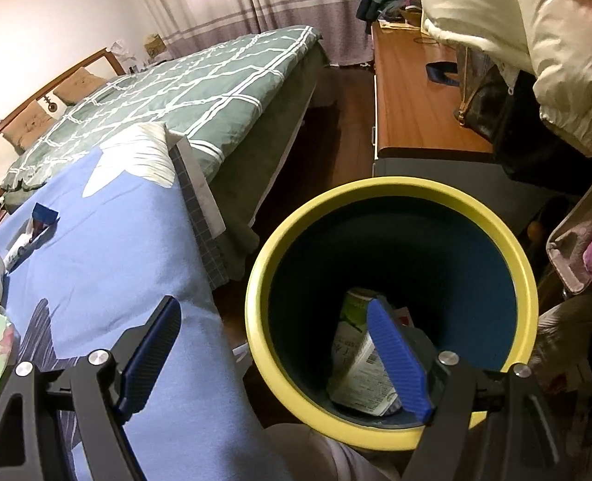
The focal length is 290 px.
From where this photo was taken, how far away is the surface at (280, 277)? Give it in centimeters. 24.2 centimeters.
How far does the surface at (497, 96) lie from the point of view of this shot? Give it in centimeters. 38.1 centimeters.
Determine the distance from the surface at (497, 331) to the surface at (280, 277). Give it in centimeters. 20.1 centimeters.
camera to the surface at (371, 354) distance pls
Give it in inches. 11.4 inches.
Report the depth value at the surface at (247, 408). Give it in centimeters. 13.6 centimeters.
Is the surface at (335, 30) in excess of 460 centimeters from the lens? No.
